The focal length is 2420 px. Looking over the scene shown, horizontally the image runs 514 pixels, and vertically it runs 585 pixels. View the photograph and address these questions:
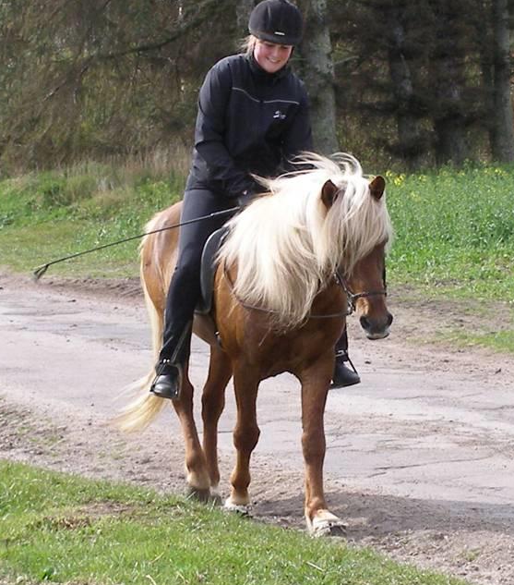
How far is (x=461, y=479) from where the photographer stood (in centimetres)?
1508

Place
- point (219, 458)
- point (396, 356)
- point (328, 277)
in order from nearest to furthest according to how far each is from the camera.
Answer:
point (328, 277) < point (219, 458) < point (396, 356)

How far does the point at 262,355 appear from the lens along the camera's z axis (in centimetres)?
1346

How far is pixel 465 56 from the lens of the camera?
60.1 metres

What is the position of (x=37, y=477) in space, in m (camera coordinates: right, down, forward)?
(-1.31, 1.10, 14.38)

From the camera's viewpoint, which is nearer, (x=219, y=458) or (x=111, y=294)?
(x=219, y=458)

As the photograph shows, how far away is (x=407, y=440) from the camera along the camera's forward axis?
17039 millimetres

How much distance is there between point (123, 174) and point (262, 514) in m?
37.8

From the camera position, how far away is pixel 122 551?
11240 mm

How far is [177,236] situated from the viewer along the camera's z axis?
1571 centimetres

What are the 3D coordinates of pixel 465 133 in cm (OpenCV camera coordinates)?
(517, -393, 5990)

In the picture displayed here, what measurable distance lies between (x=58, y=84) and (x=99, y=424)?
3257 centimetres

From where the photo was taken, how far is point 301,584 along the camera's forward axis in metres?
10.4

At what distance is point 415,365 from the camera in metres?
22.8

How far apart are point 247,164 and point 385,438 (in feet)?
11.3

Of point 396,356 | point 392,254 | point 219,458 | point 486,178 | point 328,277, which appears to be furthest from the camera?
point 486,178

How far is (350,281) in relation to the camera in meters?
12.6

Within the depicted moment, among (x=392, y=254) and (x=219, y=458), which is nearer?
(x=219, y=458)

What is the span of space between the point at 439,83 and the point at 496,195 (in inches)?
820

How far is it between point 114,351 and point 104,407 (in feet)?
16.3

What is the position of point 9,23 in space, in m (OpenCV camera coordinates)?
(-4.99, -5.42, 48.82)

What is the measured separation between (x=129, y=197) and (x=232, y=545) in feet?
123

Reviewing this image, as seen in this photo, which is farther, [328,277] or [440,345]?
[440,345]
